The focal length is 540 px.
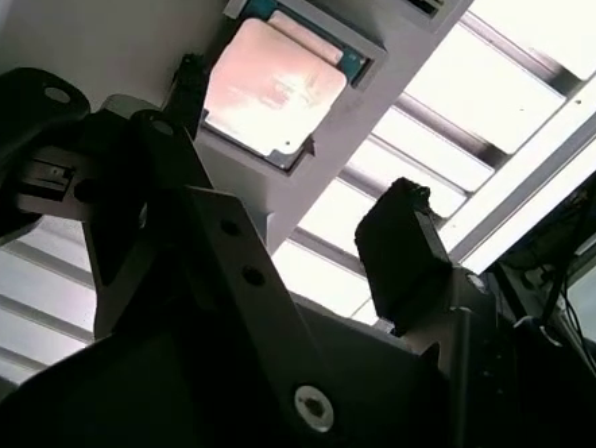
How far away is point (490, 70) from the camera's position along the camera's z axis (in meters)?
0.210

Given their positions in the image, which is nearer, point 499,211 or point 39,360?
point 499,211

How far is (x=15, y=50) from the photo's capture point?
0.188 m

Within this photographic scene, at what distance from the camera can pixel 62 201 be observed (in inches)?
3.87

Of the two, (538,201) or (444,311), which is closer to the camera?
(444,311)

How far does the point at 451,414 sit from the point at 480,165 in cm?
17.6

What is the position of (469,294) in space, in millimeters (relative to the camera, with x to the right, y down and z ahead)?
(36, 15, 116)

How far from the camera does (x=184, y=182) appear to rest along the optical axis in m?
0.096

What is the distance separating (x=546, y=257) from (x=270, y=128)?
1.234 meters

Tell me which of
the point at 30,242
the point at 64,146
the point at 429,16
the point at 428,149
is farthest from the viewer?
the point at 30,242

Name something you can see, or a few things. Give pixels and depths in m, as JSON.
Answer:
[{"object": "cpu", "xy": [271, 89], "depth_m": 0.187}]

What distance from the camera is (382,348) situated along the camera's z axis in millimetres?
90

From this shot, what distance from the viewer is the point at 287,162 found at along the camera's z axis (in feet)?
0.690

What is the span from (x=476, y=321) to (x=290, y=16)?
4.68 inches

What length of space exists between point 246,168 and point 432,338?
0.134 metres

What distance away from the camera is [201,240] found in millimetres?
82

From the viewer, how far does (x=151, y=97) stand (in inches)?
7.95

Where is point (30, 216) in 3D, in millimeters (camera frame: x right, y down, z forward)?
(-51, -1, 97)
